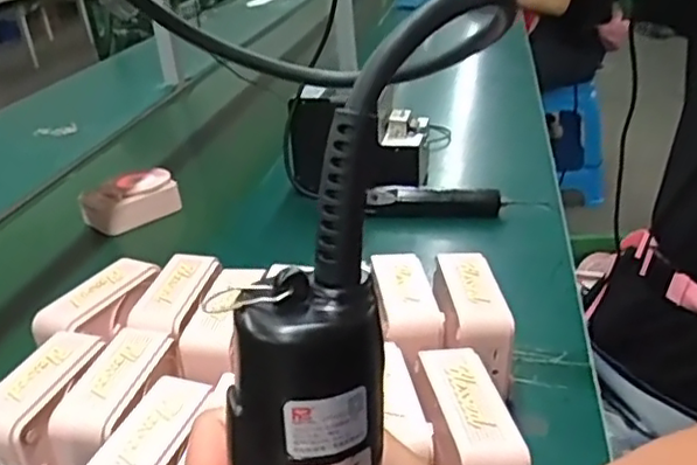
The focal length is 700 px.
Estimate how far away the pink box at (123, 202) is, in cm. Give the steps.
Endpoints: (83, 219), (177, 183)
Actual size ≈ 15.1 cm
Size in the image = sqrt((177 - 83)^2 + (219 - 183)^2) = 101 px
Distance from the camera = focal length * actual size / size in the image = 700 * 15.1 / 101 = 104.7 cm
